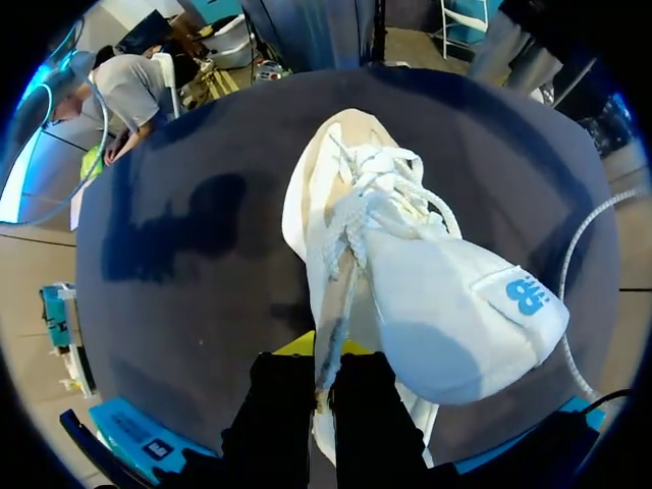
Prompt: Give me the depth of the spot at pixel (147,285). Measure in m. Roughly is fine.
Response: 0.26

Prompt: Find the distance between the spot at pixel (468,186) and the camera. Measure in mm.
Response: 205

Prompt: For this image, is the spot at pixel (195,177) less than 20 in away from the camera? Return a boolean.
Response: True

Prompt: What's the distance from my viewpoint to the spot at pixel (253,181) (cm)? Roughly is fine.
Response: 25

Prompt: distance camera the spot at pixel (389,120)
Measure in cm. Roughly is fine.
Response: 23

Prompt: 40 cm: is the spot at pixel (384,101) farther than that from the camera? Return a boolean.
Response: False

